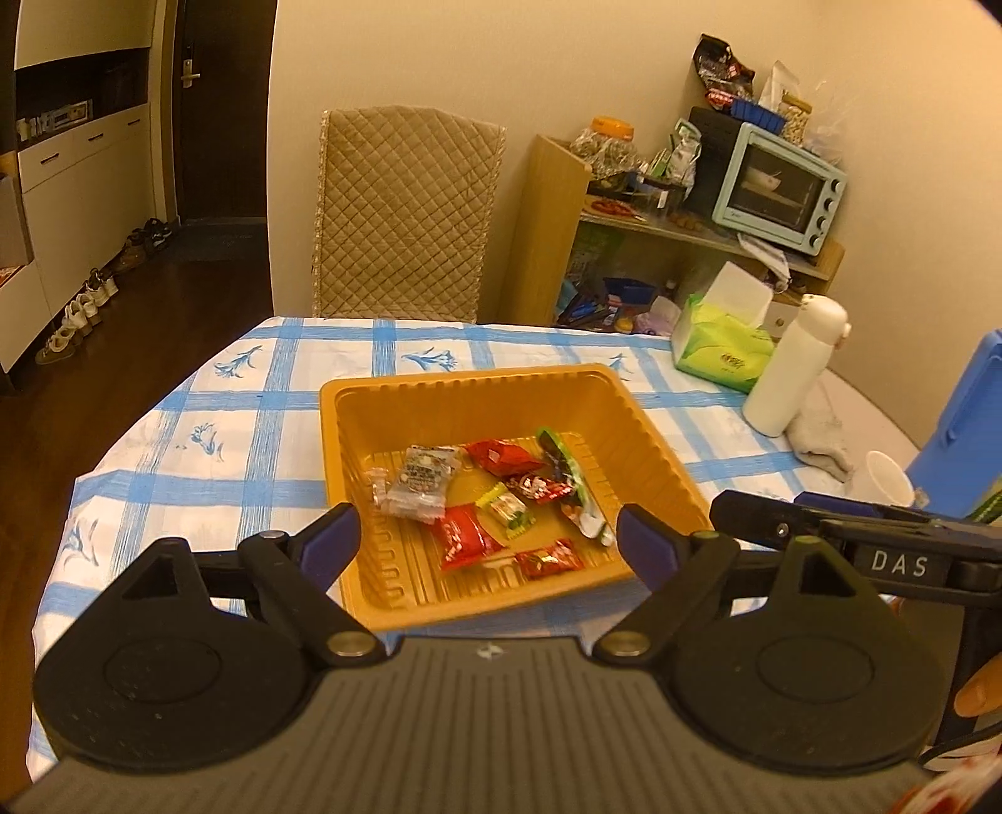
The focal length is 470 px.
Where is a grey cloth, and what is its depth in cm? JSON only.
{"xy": [815, 436], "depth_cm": 49.7}
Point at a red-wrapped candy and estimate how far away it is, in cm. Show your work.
Position in the image: (502, 459)
Endpoints: (466, 450), (538, 468)
Size in pixels = √((538 − 466)² + (468 − 450)²) = 74 px
Physical size ≈ 6.5 cm
Distance = focal length × physical size ÷ size in pixels = 470 × 6.5 ÷ 74 = 41.3 cm
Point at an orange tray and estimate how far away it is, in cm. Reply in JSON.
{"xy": [394, 586], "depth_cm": 31.1}
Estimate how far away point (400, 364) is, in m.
0.51
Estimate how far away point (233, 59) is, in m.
1.90
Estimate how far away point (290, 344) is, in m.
0.51
